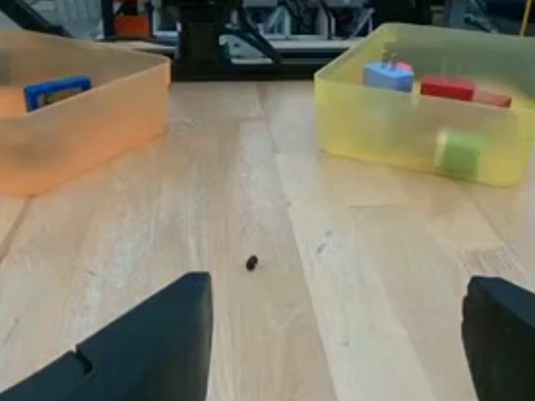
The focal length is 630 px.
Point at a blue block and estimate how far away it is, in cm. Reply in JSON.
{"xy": [390, 70], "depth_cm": 59.0}
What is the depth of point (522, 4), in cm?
268.7
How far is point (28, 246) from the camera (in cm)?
40.4
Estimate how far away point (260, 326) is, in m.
0.34
